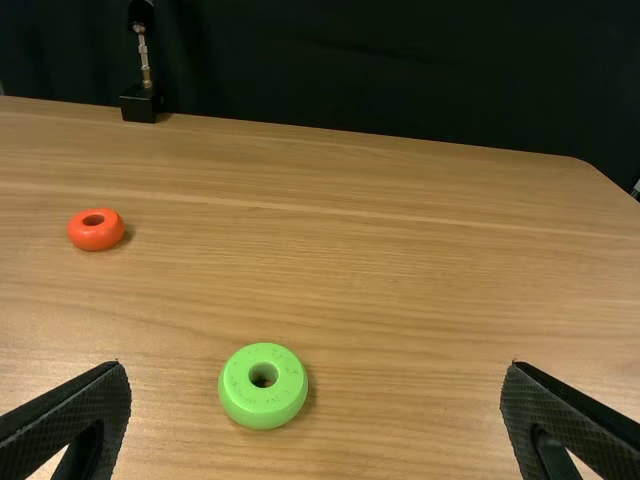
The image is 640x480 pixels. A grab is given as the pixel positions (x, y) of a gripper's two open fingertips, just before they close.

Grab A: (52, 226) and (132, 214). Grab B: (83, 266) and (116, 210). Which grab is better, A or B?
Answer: B

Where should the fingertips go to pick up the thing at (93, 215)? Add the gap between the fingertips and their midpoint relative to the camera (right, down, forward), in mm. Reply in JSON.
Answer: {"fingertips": [[55, 245], [137, 227]], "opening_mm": 66, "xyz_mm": [-187, -5, 336]}

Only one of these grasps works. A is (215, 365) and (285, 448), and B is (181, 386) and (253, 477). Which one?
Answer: A

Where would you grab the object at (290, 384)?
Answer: [[201, 391], [323, 393]]

